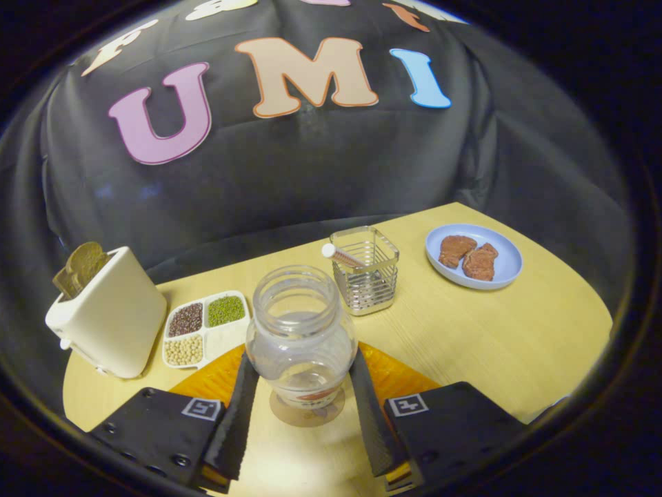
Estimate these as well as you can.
depth of the spot at pixel (136,186):
37.7cm.
farther one between the spot at pixel (154,251) and the spot at pixel (245,277):
The spot at pixel (154,251).
line length the spot at pixel (322,114) to the spot at pixel (154,251):
59.6cm.
distance from camera to the spot at pixel (227,382):
8.2cm.
the spot at pixel (245,277)–the spot at pixel (227,382) distance:
31.7cm.
